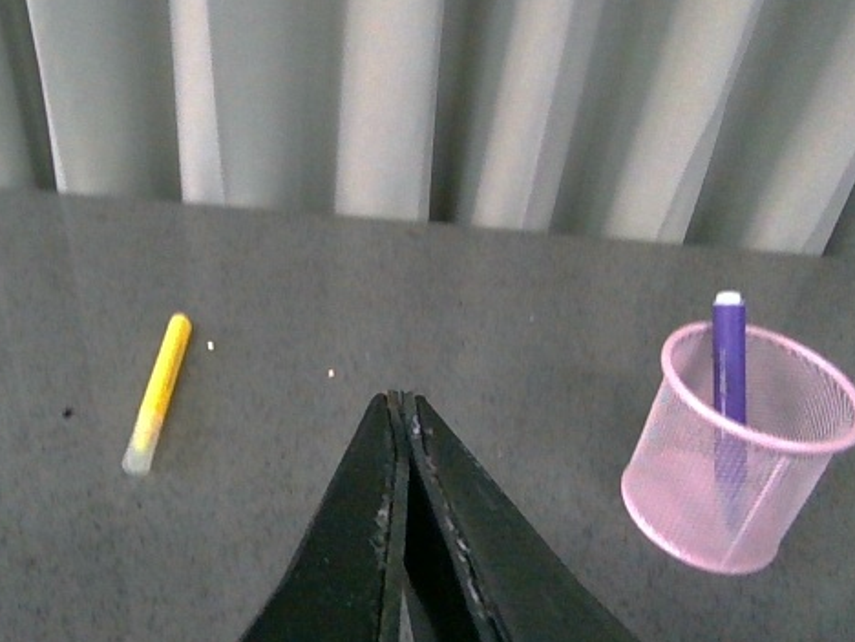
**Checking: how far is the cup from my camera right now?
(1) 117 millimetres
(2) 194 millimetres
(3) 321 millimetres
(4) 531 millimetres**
(3) 321 millimetres

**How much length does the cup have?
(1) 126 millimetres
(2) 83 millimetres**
(1) 126 millimetres

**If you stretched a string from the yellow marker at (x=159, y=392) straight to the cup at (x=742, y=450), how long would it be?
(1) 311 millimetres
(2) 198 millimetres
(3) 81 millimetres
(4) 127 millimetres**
(1) 311 millimetres

